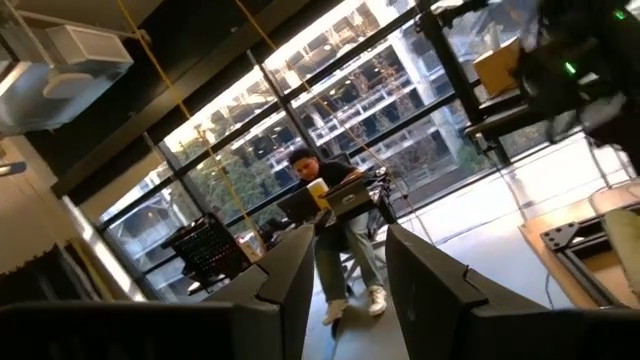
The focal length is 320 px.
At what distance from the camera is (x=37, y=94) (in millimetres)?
3030

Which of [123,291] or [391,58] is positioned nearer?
[391,58]

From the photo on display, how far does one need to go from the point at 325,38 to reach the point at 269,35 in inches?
21.65

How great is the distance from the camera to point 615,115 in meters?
0.328

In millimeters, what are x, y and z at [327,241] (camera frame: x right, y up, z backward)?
(36, -446, -2494)

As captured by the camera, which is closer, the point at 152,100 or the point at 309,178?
the point at 309,178

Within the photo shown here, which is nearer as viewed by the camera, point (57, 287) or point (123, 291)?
point (57, 287)

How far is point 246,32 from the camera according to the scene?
3.121 meters

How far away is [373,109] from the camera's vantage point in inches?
127.84

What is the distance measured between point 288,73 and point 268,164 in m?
0.977

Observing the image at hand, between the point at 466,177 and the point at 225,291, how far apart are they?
11.626 feet

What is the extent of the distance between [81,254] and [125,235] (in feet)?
1.643

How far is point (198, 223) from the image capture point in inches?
78.71

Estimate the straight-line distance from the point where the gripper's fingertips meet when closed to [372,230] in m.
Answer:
2.475

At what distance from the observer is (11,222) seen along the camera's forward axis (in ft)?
10.856

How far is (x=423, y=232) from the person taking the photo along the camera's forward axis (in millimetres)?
2838

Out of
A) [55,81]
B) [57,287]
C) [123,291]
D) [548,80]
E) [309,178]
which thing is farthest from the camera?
[123,291]

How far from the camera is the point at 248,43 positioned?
10.336 ft

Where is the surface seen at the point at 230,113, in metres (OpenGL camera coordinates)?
(-0.991, 0.751, -3.472)

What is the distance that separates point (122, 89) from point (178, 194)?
128.7 cm

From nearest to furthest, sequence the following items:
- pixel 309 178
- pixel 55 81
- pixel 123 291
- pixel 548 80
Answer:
pixel 548 80 < pixel 309 178 < pixel 55 81 < pixel 123 291

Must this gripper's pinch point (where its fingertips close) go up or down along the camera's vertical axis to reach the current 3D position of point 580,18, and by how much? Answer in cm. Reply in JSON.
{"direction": "up", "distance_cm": 19.4}

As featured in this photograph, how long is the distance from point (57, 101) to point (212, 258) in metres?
2.678

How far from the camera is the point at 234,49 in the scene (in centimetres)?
318.3

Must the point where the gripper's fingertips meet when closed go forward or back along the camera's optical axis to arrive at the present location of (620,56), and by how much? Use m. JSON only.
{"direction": "forward", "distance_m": 0.221}

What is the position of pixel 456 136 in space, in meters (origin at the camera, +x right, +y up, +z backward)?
(1.320, 0.463, -3.186)

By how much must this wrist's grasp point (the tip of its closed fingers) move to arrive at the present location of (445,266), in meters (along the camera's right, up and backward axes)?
(0.018, 0.000, 0.036)
